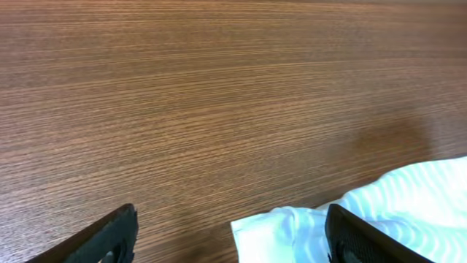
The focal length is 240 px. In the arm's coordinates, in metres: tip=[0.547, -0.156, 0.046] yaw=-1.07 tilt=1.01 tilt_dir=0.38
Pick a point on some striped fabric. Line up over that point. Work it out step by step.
Striped fabric: pixel (412, 204)
Where the gripper would land: (214, 234)
Error right in the picture ≈ 0.147 m
Error up in the picture ≈ 0.025 m
Picture right, in the arm's axes = (cos(yaw), sin(yaw)) = (cos(-1.07), sin(-1.07)) = (0.480, -0.877)
Picture up, in the arm's axes = (-sin(yaw), cos(yaw)) = (0.877, 0.480)
Move = error right × picture right + error up × picture up = 0.147 × (0.480, -0.877) + 0.025 × (0.877, 0.480) = (0.092, -0.117) m
Goal = tip + move = (0.547, -0.156) + (0.092, -0.117) = (0.639, -0.273) m
Distance to move = √(0.092² + (-0.117)²) = 0.149 m
Lined up already (within 0.02 m)? 0.149 ≥ 0.02, so no
